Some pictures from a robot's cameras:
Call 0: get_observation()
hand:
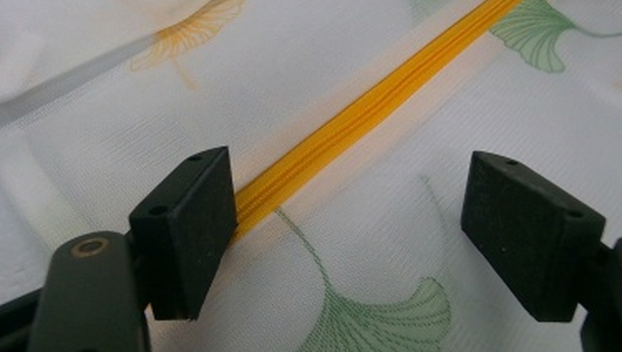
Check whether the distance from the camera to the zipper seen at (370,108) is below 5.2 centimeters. no
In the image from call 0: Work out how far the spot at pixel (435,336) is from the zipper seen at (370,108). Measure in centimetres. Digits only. 7.3
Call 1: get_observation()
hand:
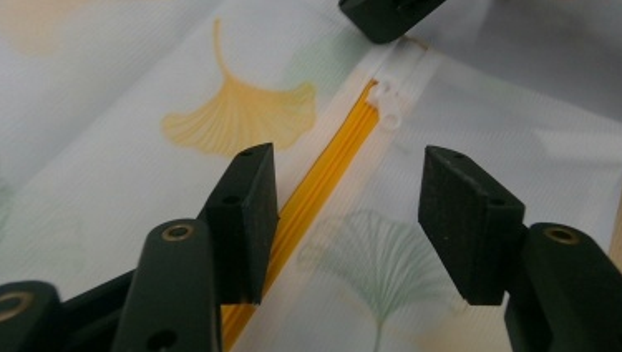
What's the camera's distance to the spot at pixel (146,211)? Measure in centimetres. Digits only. 11.7
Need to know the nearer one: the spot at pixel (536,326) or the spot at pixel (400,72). spot at pixel (536,326)
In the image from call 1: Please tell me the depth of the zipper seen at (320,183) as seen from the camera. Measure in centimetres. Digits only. 13.0
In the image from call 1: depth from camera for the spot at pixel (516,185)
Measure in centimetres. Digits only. 14.1
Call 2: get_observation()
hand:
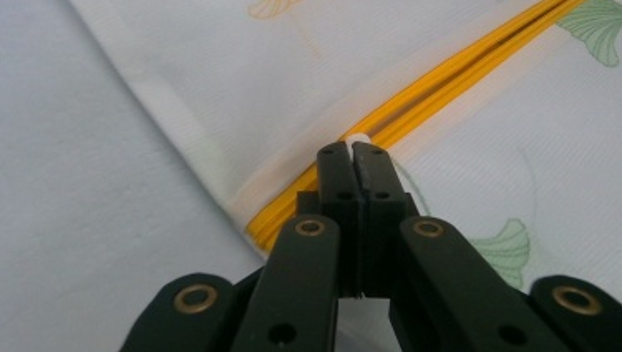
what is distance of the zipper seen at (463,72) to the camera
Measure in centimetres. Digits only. 15.3
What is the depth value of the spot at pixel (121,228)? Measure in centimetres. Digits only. 12.0
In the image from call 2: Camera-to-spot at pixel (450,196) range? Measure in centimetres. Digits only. 12.4
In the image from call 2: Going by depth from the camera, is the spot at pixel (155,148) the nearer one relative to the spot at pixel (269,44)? yes
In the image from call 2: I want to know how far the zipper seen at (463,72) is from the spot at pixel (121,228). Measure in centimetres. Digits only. 14.6
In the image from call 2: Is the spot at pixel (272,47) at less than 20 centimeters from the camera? yes
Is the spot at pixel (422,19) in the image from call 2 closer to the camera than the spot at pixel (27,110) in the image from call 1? no
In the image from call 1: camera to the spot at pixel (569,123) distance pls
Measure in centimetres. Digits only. 15.1
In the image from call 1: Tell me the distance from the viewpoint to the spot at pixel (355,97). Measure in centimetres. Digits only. 14.5
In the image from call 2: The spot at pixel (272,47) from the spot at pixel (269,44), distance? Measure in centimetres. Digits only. 0.2
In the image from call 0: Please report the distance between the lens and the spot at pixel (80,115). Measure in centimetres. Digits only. 12.3
